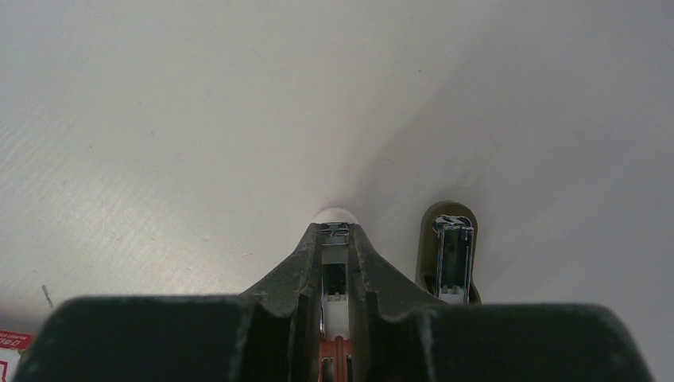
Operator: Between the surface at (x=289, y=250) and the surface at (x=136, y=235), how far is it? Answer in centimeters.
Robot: 8.0 cm
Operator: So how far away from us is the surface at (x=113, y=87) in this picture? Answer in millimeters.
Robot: 169 mm
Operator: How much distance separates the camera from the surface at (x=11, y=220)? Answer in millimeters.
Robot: 176 mm
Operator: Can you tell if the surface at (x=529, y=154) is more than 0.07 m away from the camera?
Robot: Yes
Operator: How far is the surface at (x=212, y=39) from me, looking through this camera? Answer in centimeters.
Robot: 16.7 cm
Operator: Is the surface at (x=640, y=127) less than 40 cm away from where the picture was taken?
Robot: Yes
